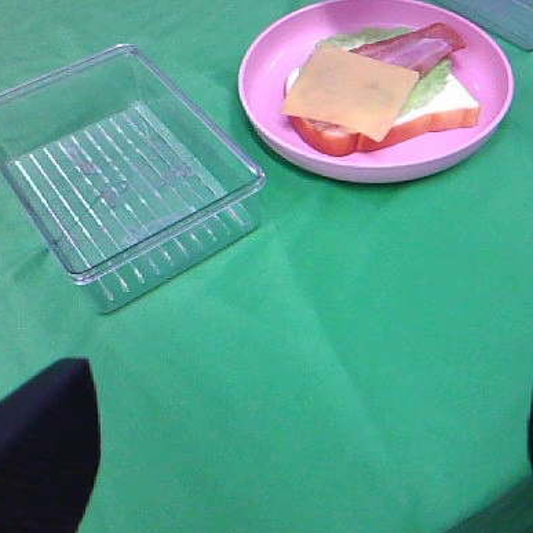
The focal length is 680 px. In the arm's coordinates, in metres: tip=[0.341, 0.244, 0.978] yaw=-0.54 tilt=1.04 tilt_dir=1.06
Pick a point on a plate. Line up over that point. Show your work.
Plate: at (479, 116)
Going straight down, the gripper lands: below the picture
Offset right in the picture: about 0.123 m
Offset up in the picture: about 0.335 m
Picture right, in the arm's axes = (cos(yaw), sin(yaw)) = (cos(-0.54), sin(-0.54)) = (0.858, -0.514)
Picture up, in the arm's axes = (-sin(yaw), cos(yaw)) = (0.514, 0.858)
Move = offset right * picture right + offset up * picture up = 0.123 * (0.858, -0.514) + 0.335 * (0.514, 0.858) = (0.278, 0.224) m
New position = tip + move = (0.341, 0.244) + (0.278, 0.224) = (0.619, 0.468) m
Distance to move = sqrt(0.278^2 + 0.224^2) = 0.357 m
Lined up before moving (within 0.02 m)? 0.357 >= 0.02, so no
